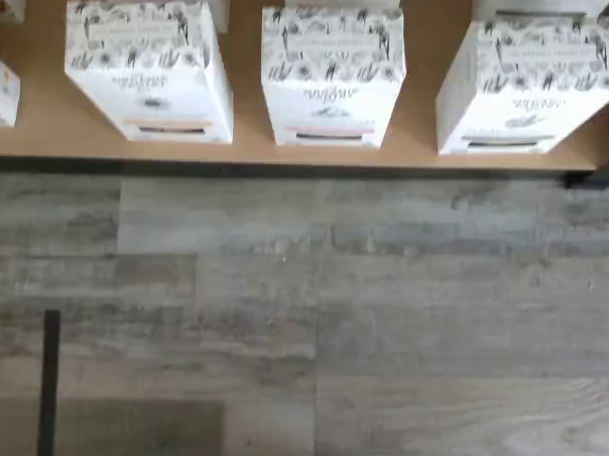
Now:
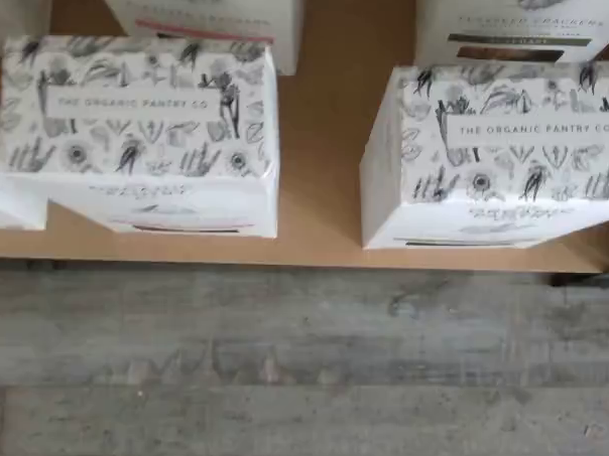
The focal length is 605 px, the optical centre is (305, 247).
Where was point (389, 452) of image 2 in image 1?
[452, 298]
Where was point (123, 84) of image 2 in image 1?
[327, 32]
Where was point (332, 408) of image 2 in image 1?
[413, 269]
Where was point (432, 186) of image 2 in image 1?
[493, 84]
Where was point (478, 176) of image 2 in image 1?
[518, 78]
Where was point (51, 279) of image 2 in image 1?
[223, 185]
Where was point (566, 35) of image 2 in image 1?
[567, 9]
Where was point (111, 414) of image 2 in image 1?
[265, 272]
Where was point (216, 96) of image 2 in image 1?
[377, 37]
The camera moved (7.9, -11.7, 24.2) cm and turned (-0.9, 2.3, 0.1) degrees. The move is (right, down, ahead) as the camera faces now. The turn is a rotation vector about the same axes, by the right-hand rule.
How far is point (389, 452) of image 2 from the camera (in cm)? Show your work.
Match in image 1: (452, 298)
Lens distortion: small
Without the rotation = (452, 298) rotated by (0.9, -2.3, -0.1) degrees = (426, 288)
Shift in y = 288 - 452 = -164 px
Pixels from centre = 288 - 247 = 41 px
Depth = (focal length * move down - pixels from centre * move ahead) / shift = (605 * (-11.7) - 41 * 24.2) / (-164) = (-7078.5 - 992.2) / (-164) = -8070.7 / (-164) = 49.2 cm
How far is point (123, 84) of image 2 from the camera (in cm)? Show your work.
Match in image 1: (327, 32)
Lens distortion: small
Without the rotation = (327, 32) rotated by (0.9, -2.3, -0.1) degrees = (302, 21)
Shift in x = 302 - 123 = 179 px
Pixels from centre = 302 - 305 = -3 px
Depth = (focal length * move right - pixels from centre * move ahead) / shift = (605 * 7.9 - (-3) * 24.2) / 179 = (4779.5 - (-72.6)) / 179 = 4852.1 / 179 = 27.1 cm
